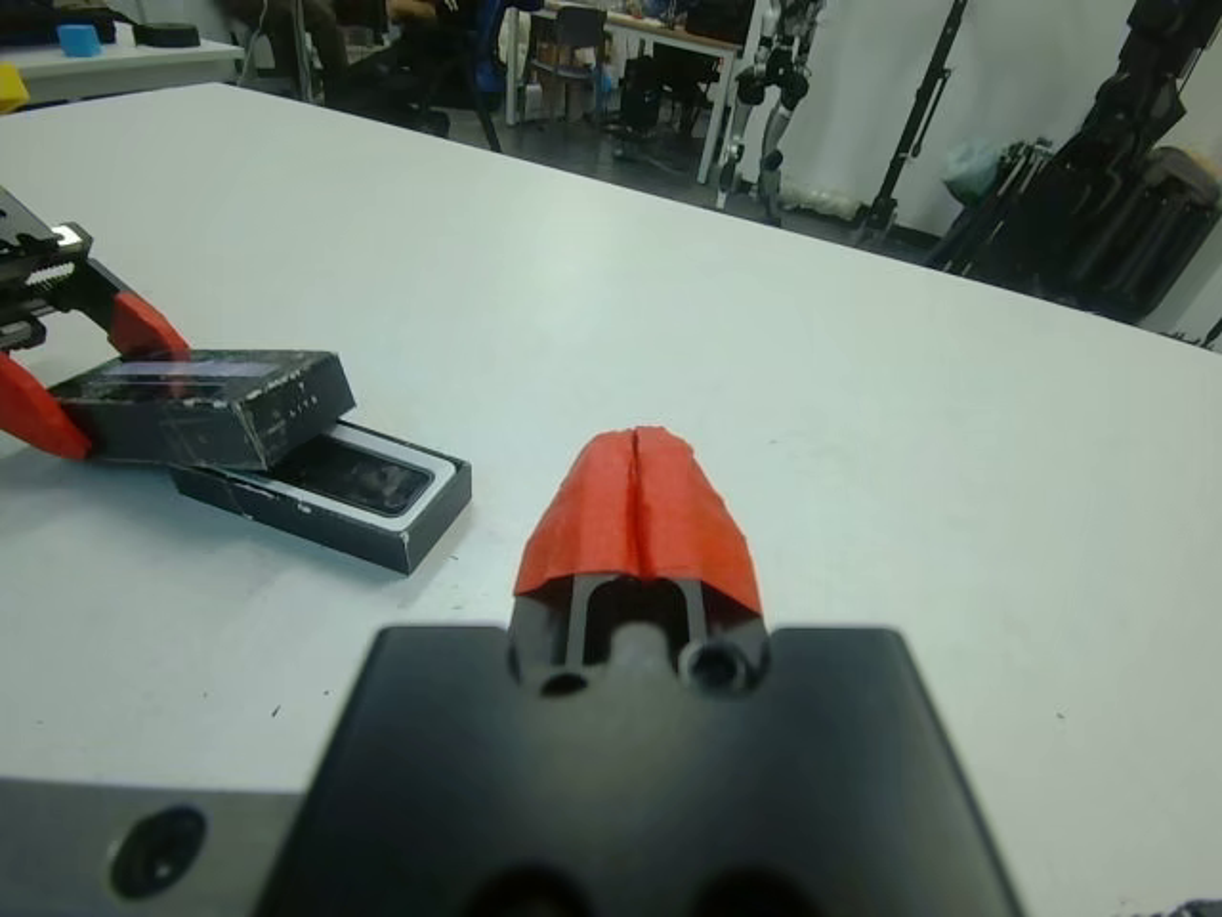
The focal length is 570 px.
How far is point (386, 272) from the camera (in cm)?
39.5
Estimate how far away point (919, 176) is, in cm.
283.8
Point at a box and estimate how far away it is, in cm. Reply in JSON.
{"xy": [289, 509], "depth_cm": 21.0}
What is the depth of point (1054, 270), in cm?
169.6
